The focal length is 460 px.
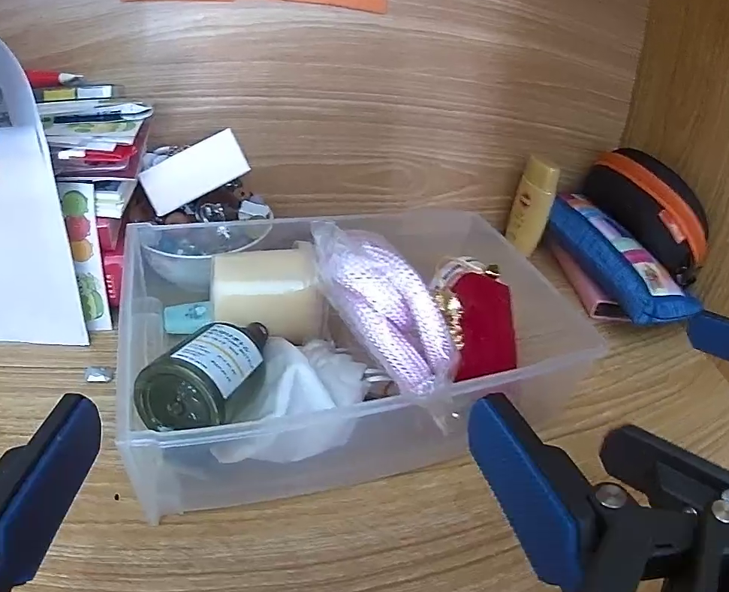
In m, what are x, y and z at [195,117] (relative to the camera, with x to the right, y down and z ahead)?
(-0.131, -0.142, 0.329)

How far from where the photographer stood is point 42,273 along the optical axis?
0.232m

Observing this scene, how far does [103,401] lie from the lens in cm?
23.9

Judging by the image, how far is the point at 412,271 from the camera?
0.169 m

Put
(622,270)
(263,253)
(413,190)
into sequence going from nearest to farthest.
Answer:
(263,253)
(622,270)
(413,190)

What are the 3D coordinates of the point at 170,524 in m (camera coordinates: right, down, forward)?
(-0.090, 0.114, 0.192)

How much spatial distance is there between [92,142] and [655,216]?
1.493 feet

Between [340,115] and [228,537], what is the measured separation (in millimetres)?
323

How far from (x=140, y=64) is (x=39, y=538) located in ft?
1.104

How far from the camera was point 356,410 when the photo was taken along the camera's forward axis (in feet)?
0.593

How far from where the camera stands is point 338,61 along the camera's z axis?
340 mm

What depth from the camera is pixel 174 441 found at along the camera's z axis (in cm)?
15.1

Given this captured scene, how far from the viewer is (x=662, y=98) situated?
39.5cm

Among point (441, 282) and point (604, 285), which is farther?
point (604, 285)

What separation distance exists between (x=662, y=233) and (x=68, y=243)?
475mm

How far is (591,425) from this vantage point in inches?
11.56

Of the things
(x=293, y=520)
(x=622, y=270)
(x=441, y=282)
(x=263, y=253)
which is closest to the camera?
(x=293, y=520)

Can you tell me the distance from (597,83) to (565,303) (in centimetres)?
30.3

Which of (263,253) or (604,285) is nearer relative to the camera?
(263,253)

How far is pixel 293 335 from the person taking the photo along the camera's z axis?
261mm

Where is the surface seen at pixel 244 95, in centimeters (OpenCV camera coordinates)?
(-9.1, -15.9, 33.3)

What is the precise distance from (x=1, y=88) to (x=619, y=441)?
28.7 cm

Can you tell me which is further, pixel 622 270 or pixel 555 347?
pixel 622 270
